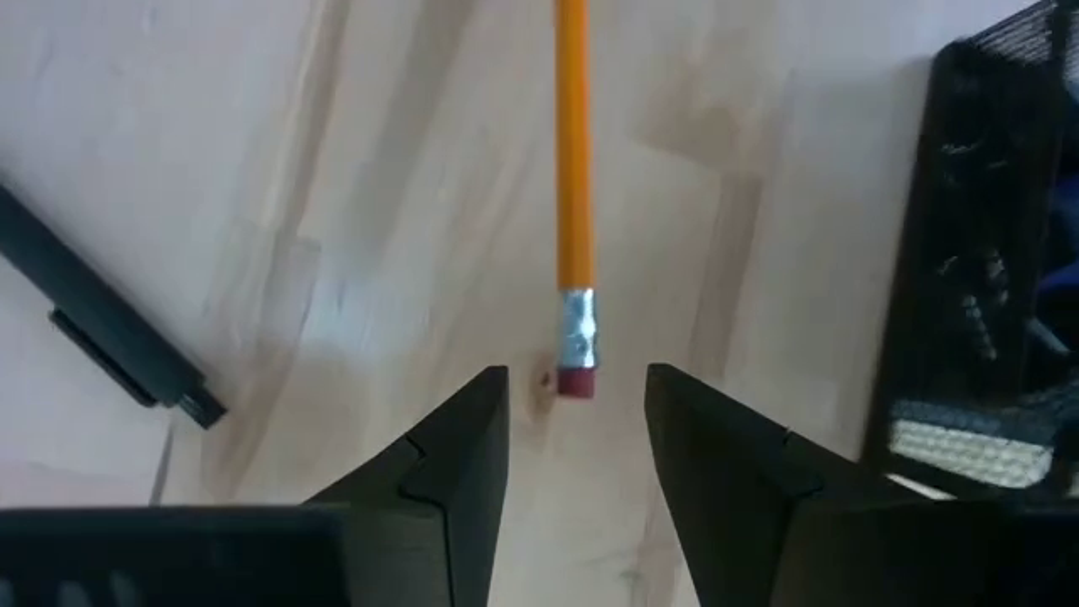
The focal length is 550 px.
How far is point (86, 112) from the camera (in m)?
0.123
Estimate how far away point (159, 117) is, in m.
0.126
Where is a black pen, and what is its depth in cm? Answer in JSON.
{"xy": [91, 317], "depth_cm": 11.8}
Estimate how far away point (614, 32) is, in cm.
14.6
